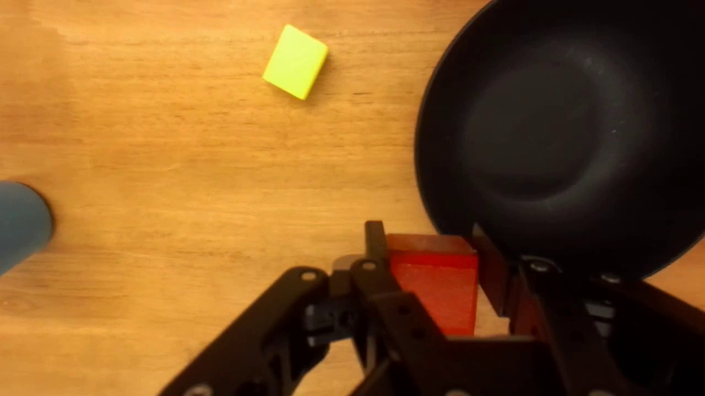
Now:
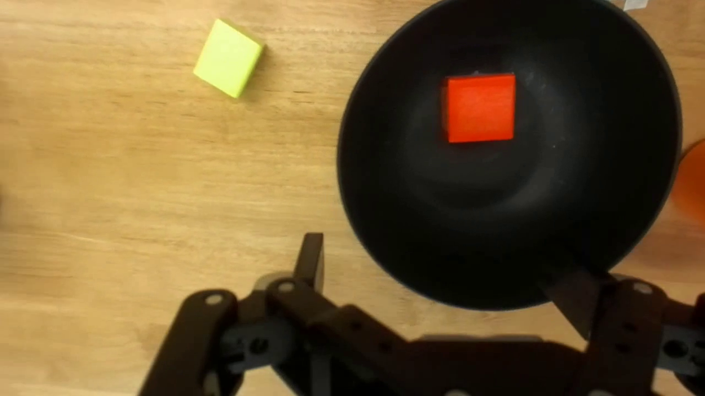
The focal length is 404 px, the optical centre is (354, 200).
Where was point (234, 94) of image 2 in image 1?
[302, 96]
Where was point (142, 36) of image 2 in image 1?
[206, 49]
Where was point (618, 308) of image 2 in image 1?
on the gripper
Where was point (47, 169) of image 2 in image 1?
[107, 185]
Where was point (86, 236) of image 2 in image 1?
[142, 252]
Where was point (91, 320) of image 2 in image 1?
[143, 343]
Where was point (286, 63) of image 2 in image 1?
[346, 66]
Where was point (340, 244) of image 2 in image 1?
hidden
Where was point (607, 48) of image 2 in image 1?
[670, 24]
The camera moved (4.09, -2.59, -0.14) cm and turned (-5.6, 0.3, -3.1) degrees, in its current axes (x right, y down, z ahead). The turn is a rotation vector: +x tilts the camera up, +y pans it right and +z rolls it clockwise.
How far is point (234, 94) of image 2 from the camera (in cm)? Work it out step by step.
In image 1: (302, 96)
Lens distortion: small
Without the rotation = (302, 96) rotated by (5.6, -0.3, 3.1) degrees = (305, 50)
Disparity in x = 305 - 234 = 71 px
Pixels from centre = 305 - 354 = -49 px
Depth = (focal length · move right - pixels from centre · move ahead) / disparity = (404 · 4.09 - (-49) · (-0.14)) / 71 = (1652.36 - 6.86) / 71 = 1645.5 / 71 = 23.2 cm
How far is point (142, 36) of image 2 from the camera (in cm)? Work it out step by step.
In image 1: (206, 49)
Lens distortion: small
Without the rotation = (206, 49) rotated by (5.6, -0.3, 3.1) degrees = (207, -7)
Disparity in x = 207 - 142 = 65 px
Pixels from centre = 207 - 354 = -147 px
Depth = (focal length · move right - pixels from centre · move ahead) / disparity = (404 · 4.09 - (-147) · (-0.14)) / 65 = (1652.36 - 20.58) / 65 = 1631.78 / 65 = 25.1 cm
